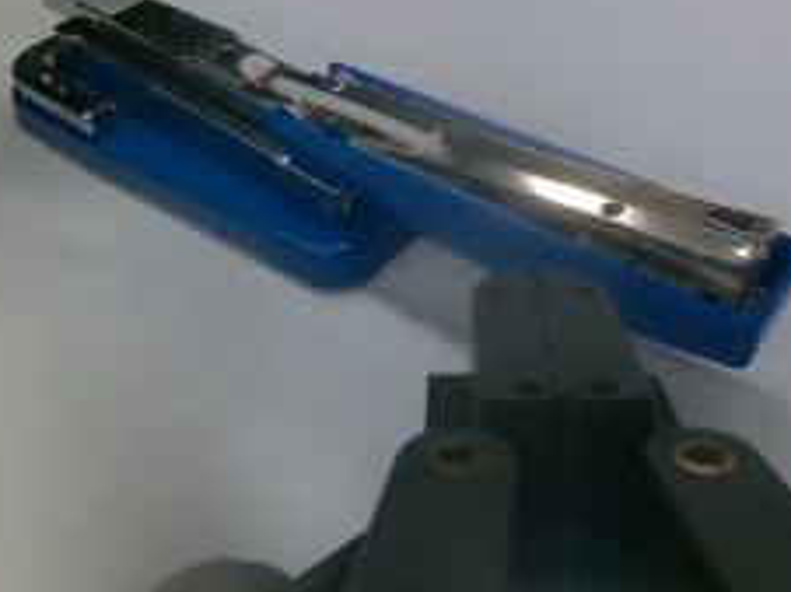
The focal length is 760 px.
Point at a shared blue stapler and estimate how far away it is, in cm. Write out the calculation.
Pixel: (323, 166)
Endpoints: (348, 284), (423, 95)
Size in the image = √((423 - 348)² + (284 - 95)²) = 203 px
Physical size ≈ 4.5 cm
Depth = focal length · physical size / size in the image = 760 · 4.5 / 203 = 16.8 cm
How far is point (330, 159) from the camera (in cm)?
16.4
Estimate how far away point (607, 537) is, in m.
0.077
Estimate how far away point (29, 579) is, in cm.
12.8
